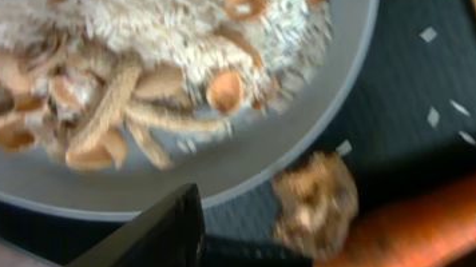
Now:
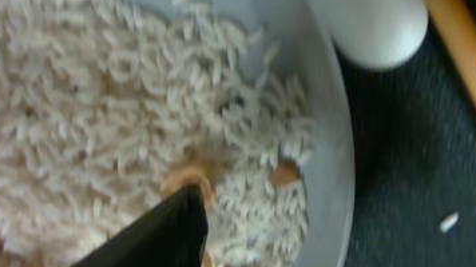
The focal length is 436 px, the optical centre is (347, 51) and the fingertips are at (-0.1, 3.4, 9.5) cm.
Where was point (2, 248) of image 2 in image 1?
[105, 45]
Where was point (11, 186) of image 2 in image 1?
out of view
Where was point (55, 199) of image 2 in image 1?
[149, 7]
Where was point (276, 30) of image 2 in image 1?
out of view
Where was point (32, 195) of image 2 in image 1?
[132, 2]
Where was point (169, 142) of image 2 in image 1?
out of view
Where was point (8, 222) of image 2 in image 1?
[111, 23]
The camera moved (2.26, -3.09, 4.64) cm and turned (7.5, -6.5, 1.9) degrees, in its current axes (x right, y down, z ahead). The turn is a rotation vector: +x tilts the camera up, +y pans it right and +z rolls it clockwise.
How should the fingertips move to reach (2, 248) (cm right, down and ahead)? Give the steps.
Match in image 1: (105, 45)
Lens distortion: small
Without the rotation = (105, 45) rotated by (-7.5, 6.5, -1.9) degrees = (165, 108)
Parallax in x = 165 − 2 = 163 px
Pixels from centre = 165 − 347 = -182 px
Depth = (focal length × move right − pixels from centre × move ahead) / parallax = (436 × 2.26 − (-182) × 4.64) / 163 = (985.36 − (-844.48)) / 163 = 1829.84 / 163 = 11.2 cm
Right of the camera = (x − centre x) × depth / focal length = (2 − 347) × 11.2 / 436 = -8.9 cm
Down from the camera = (y − centre y) × depth / focal length = (248 − 51) × 11.2 / 436 = 5.1 cm
From the fingertips = (right, down, depth) − fingertips = (-8.9, 5.1, 11.2) − (-0.1, 3.4, 9.5) = (-8.8, 1.7, 1.7) cm
Is that point where the fingertips would close? no
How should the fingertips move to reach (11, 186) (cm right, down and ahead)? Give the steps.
Match in image 1: out of view, so can't triangulate
Estimated depth ≈ 10.8 cm
Right of the camera ≈ -8.5 cm
Down from the camera ≈ 3.4 cm
From the fingertips = (right, down, depth) − fingertips = (-8.5, 3.4, 10.8) − (-0.1, 3.4, 9.5) = (-8.4, 0.0, 1.3) cm
Is that point where the fingertips would close? no
